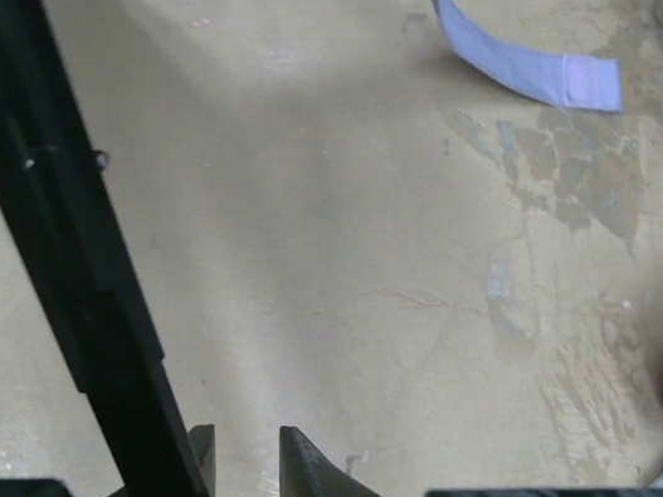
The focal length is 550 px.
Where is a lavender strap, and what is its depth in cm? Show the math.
Location: (518, 59)
Endpoints: (435, 13), (621, 102)
Size in the image = √((621 - 435)² + (102 - 13)²) = 206 px
True size ≈ 11.2 cm
Depth = focal length · true size / size in the image = 550 · 11.2 / 206 = 29.9 cm
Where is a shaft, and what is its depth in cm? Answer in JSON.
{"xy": [78, 279], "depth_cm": 5.9}
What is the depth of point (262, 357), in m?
0.248
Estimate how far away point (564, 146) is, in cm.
28.1
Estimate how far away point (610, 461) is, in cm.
26.1
